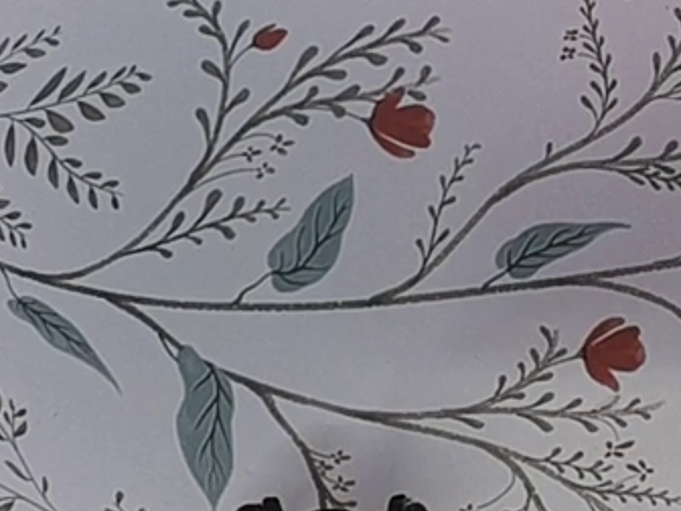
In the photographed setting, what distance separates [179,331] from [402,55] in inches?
3.49

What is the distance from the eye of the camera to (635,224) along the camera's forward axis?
153 millimetres

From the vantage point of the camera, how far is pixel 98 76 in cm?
18.1

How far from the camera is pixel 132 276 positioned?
0.567ft

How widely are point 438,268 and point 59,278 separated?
10.0cm

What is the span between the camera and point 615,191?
0.155 meters

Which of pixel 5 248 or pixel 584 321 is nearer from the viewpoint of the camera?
pixel 584 321

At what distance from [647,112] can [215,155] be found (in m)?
0.109

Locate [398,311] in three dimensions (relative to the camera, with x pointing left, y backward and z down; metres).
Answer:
(-0.013, -0.161, 0.013)

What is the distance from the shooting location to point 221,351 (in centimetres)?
16.7

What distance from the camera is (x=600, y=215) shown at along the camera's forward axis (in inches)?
6.09

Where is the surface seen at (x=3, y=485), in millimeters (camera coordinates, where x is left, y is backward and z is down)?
(95, -174, 68)

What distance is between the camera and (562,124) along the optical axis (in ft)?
0.519

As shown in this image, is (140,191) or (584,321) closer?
(584,321)

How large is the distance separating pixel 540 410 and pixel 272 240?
0.075 metres

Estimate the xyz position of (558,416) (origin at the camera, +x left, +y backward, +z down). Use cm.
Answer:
(-5.0, -15.2, 3.8)

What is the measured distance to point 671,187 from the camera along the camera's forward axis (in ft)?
0.499

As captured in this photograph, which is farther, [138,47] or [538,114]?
[138,47]

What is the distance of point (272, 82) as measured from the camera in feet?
0.564

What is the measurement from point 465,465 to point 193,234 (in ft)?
0.285

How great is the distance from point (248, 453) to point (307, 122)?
0.271 ft
